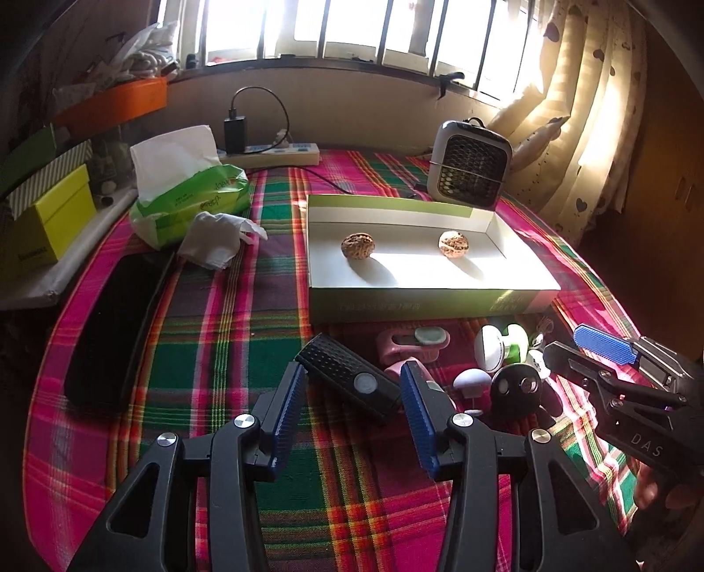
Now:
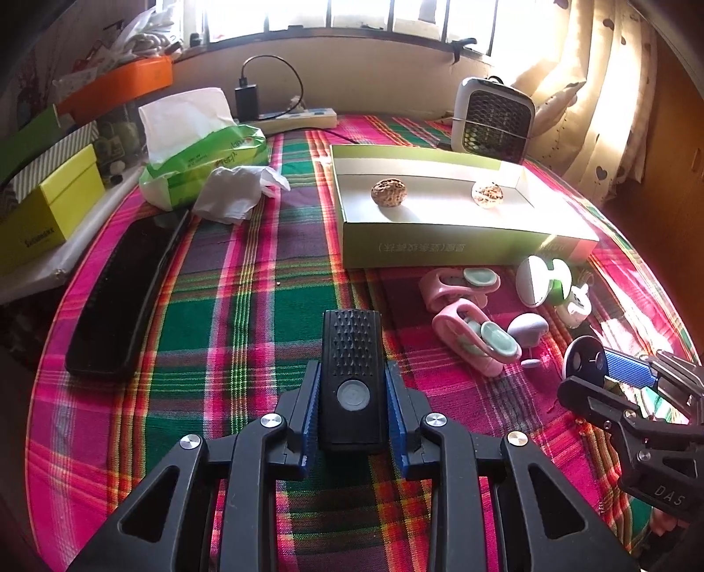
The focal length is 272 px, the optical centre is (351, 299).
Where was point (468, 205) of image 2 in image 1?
[435, 256]
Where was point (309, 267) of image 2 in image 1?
[280, 320]
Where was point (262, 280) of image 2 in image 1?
[238, 330]
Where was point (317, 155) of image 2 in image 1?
[296, 198]
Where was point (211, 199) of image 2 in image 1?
[195, 244]
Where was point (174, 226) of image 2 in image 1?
[161, 268]
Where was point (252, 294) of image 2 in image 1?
[229, 342]
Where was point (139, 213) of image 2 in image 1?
[129, 245]
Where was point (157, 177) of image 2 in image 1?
[146, 216]
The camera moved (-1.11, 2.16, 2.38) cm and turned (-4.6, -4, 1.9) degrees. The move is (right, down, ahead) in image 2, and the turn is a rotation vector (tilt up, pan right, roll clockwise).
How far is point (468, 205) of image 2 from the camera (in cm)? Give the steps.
Match in image 1: (435, 256)
Lens distortion: too large to triangulate
Depth by eye: about 23.6 cm
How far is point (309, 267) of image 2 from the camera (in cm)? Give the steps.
Match in image 1: (280, 320)
Lens distortion: small
Corrected for the turn = (280, 320) rotated by (4.6, 4, -1.9) degrees = (301, 300)
Shift in y = 300 - 267 = 33 px
Pixels from centre = 300 - 299 = 1 px
Depth = (focal length * move down - pixels from centre * move ahead) / shift = (272 * 2.16 - 1 * 2.38) / 33 = (587.52 - 2.38) / 33 = 585.14 / 33 = 17.7 cm
